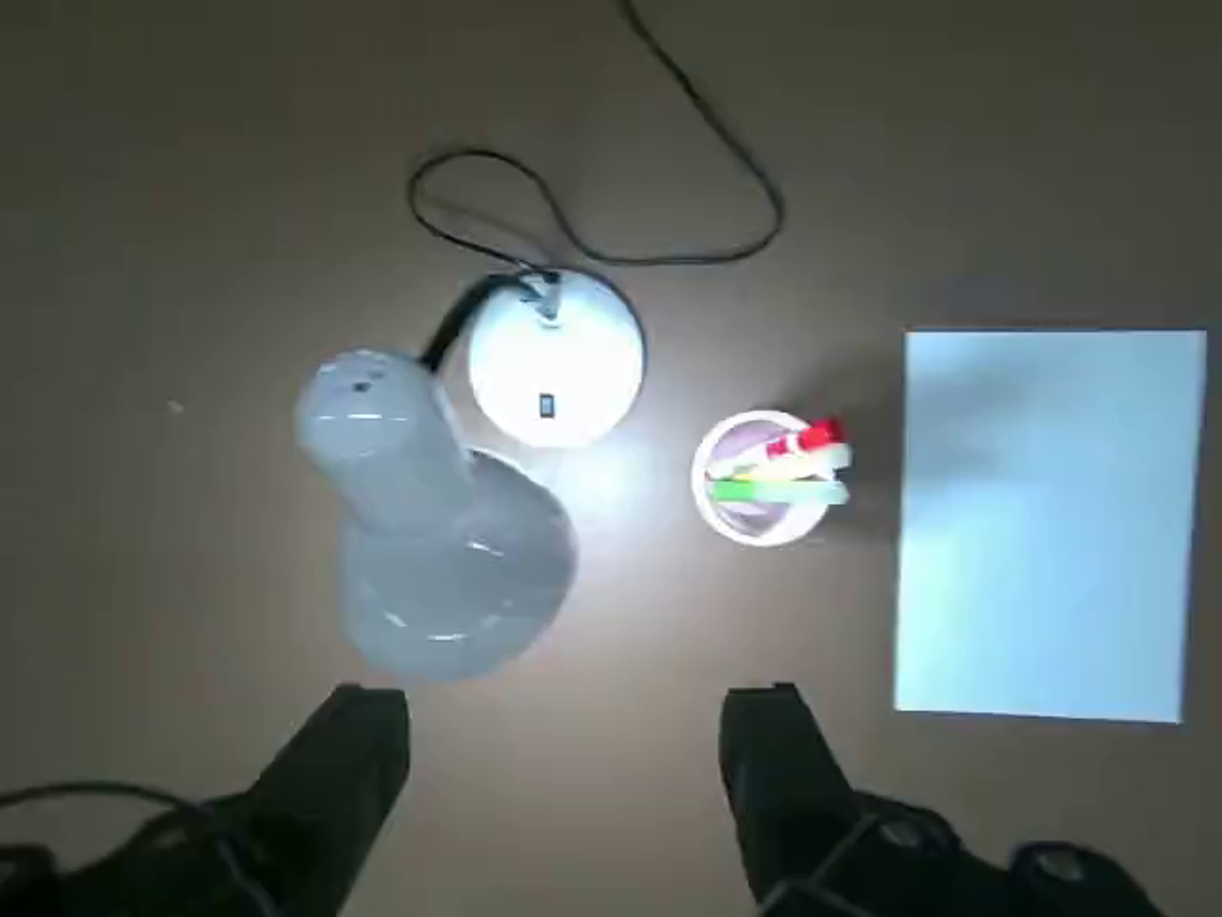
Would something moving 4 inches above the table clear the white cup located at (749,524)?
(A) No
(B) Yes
B
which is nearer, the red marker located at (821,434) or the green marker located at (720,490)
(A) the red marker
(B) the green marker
A
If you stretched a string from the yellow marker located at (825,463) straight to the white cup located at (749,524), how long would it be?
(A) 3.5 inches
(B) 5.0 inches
A
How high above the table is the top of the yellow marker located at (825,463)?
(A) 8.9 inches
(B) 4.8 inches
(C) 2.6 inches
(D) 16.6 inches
B
